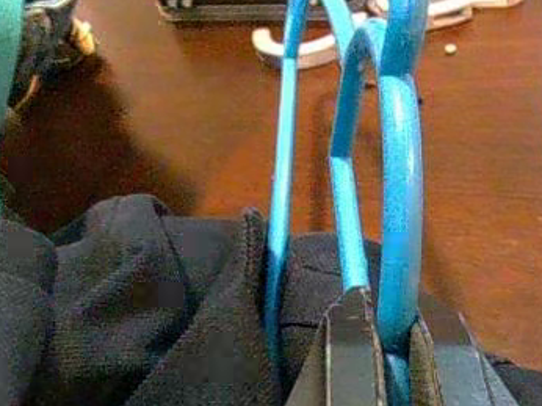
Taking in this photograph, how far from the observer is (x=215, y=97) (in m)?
0.36

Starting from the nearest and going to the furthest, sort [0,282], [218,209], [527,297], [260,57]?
[0,282] → [527,297] → [218,209] → [260,57]

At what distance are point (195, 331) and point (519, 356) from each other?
0.340 ft

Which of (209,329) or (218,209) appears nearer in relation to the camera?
(209,329)

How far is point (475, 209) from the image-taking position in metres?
0.24

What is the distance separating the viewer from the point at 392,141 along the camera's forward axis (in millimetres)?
95

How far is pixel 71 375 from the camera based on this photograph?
13.6 centimetres

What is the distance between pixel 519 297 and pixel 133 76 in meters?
0.29

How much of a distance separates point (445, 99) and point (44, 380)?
223 mm

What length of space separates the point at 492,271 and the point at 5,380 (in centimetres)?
15.4

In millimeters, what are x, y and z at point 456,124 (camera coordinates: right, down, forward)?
(82, -35, 278)

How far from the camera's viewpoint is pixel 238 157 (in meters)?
0.31

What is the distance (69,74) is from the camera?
1.425 feet

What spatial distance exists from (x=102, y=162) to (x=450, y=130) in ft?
0.58

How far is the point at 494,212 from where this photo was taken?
9.13 inches

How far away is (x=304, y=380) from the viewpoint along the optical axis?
8.1cm

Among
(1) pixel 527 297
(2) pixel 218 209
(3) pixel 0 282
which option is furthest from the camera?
(2) pixel 218 209

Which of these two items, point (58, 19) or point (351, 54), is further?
point (58, 19)

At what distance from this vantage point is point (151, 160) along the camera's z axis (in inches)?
12.85

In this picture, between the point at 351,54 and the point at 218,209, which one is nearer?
the point at 351,54

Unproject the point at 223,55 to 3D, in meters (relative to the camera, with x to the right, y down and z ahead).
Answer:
(-0.029, -0.090, 0.393)

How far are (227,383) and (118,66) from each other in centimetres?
32.9

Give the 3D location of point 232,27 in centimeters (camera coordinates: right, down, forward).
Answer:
(-2.5, -11.4, 42.1)
